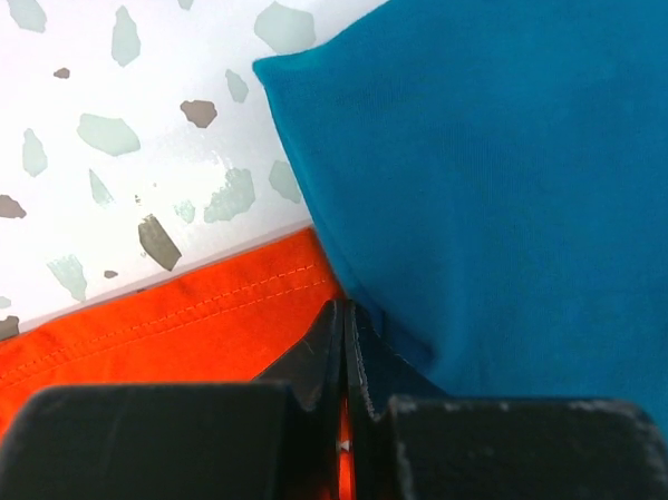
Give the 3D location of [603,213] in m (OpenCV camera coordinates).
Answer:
(0.082, -0.011, 0.130)

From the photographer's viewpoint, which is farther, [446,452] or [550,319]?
[550,319]

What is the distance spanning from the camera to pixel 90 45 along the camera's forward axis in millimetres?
135

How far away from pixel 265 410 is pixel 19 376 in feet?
0.619

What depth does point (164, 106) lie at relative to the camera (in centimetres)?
13.8

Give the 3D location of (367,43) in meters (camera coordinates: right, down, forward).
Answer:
(0.009, -0.058, 0.123)

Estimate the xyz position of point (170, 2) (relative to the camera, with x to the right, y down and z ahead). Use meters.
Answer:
(-0.047, -0.072, 0.129)

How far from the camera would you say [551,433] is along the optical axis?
31mm

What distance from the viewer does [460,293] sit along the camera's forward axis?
139 mm

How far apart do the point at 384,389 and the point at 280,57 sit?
100 millimetres

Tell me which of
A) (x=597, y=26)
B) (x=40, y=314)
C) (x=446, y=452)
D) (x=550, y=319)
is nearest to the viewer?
(x=446, y=452)

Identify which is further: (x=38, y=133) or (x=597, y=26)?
(x=38, y=133)

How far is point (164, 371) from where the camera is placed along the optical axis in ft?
0.548

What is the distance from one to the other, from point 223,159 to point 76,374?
106mm

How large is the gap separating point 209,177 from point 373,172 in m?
0.053

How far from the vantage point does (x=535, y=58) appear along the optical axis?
0.393 ft

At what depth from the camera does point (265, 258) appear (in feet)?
0.491

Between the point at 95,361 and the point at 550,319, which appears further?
the point at 95,361

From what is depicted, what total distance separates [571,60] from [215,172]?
0.110 metres

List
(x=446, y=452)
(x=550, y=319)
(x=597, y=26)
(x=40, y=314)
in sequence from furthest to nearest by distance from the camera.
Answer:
(x=40, y=314) > (x=550, y=319) > (x=597, y=26) > (x=446, y=452)

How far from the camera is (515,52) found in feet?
0.393

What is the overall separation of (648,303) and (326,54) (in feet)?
0.415

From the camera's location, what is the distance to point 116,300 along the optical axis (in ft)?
0.531
